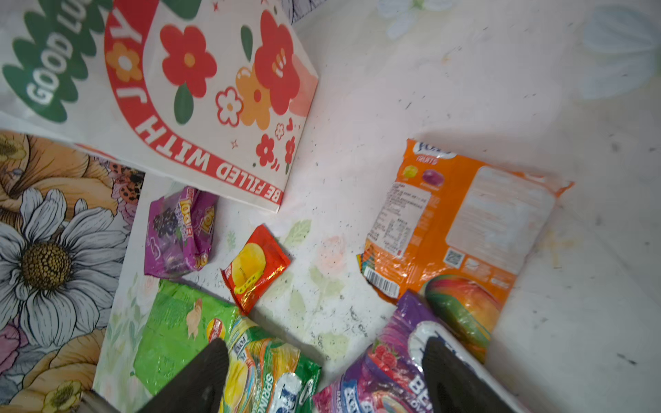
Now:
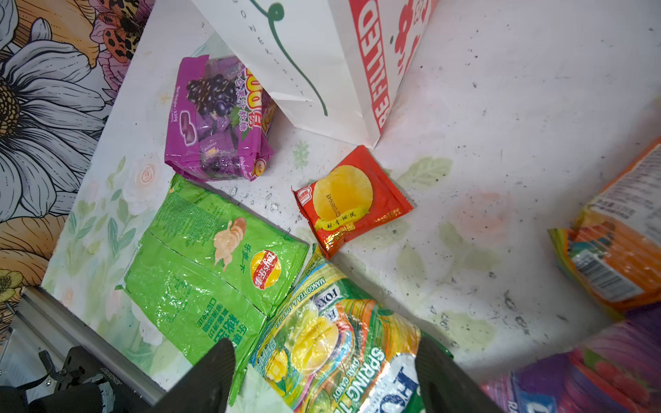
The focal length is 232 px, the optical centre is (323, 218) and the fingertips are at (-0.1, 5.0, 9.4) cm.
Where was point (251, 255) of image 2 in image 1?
[206, 324]
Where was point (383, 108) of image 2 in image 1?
[272, 192]
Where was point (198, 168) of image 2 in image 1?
[164, 272]
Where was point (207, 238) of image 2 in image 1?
[181, 320]
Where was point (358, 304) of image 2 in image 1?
[258, 343]
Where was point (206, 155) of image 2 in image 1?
[167, 262]
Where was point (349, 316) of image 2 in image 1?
[252, 354]
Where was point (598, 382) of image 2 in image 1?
[376, 361]
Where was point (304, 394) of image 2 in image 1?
out of view
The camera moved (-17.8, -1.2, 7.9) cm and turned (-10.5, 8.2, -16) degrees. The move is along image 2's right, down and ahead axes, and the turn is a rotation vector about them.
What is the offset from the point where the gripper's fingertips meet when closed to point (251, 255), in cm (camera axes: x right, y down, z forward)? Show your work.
Same point in image 1: (206, 324)
Lens distortion: small
Corrected for the turn = (206, 324) rotated by (10.5, -8.2, 16) degrees = (148, 242)
Disparity in x = 148 - 251 = -103 px
Pixels from centre = 148 - 323 = -175 px
Depth = (focal length · move right - pixels from centre · move ahead) / disparity = (232 · (-17.8) - (-175) · 7.9) / (-103) = (-4129.6 - (-1382.5)) / (-103) = -2747.1 / (-103) = 26.7 cm
Right of the camera ≈ -8.4 cm
Down from the camera ≈ 3.9 cm
Offset = (right, down, depth) - fingertips = (-8.4, 3.9, 26.7) - (-0.1, 5.0, 9.4) = (-8.3, -1.1, 17.3) cm
Would the fingertips close on that exact spot? no
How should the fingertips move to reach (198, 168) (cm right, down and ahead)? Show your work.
Same point in image 1: (164, 272)
Lens distortion: small
Corrected for the turn = (164, 272) rotated by (10.5, -8.2, 16) degrees = (108, 177)
Disparity in x = 108 - 198 = -90 px
Pixels from centre = 108 - 323 = -215 px
Depth = (focal length · move right - pixels from centre · move ahead) / disparity = (232 · (-17.8) - (-215) · 7.9) / (-90) = (-4129.6 - (-1698.5)) / (-90) = -2431.1 / (-90) = 27.0 cm
Right of the camera ≈ -14.6 cm
Down from the camera ≈ -5.5 cm
Offset = (right, down, depth) - fingertips = (-14.6, -5.5, 27.0) - (-0.1, 5.0, 9.4) = (-14.5, -10.5, 17.6) cm
Would the fingertips close on that exact spot? no
